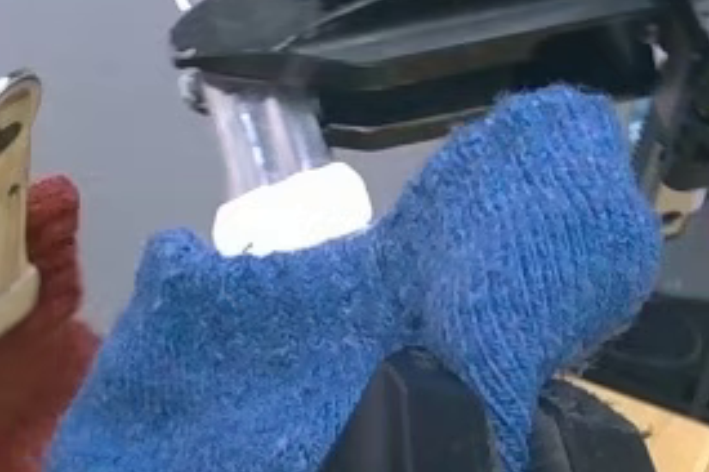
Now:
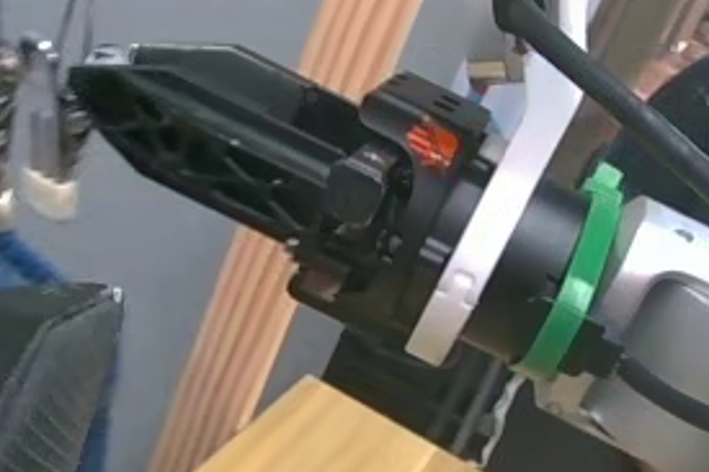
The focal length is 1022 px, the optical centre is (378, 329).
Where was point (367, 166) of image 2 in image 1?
moved
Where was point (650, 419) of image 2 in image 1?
moved
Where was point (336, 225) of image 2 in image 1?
moved
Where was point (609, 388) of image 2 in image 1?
moved
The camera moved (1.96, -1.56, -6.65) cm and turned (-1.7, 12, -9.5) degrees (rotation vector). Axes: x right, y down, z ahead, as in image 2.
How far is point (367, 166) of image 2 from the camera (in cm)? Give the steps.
Same point in image 1: it moved, so can't triangulate
Estimated depth ~ 22.4 cm
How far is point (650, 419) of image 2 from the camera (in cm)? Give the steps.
Same point in image 1: it moved, so can't triangulate
Estimated depth ~ 24.9 cm
